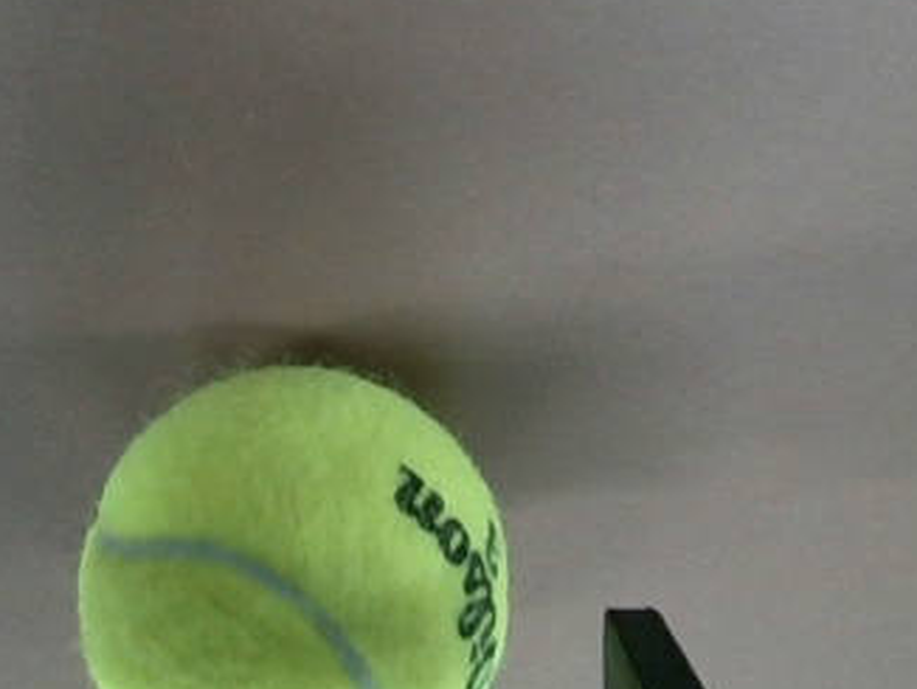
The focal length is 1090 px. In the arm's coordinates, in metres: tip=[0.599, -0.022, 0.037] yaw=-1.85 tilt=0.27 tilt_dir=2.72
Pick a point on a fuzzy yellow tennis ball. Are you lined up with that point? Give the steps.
Fuzzy yellow tennis ball: pixel (296, 546)
Where the gripper would land: (283, 631)
Offset right in the picture ≈ 0.003 m
Offset up in the picture ≈ 0.021 m
Picture right, in the arm's axes = (cos(yaw), sin(yaw)) = (cos(-1.85), sin(-1.85)) = (-0.276, -0.961)
Picture up, in the arm's axes = (-sin(yaw), cos(yaw)) = (0.961, -0.276)
Move = offset right × picture right + offset up × picture up = 0.003 × (-0.276, -0.961) + 0.021 × (0.961, -0.276) = (0.019, -0.009) m
Target = tip + move = (0.599, -0.022) + (0.019, -0.009) = (0.618, -0.031) m
Distance to move = √(0.019² + (-0.009)²) = 0.021 m
Lined up (within 0.02 m)? 0.021 ≥ 0.02, so no
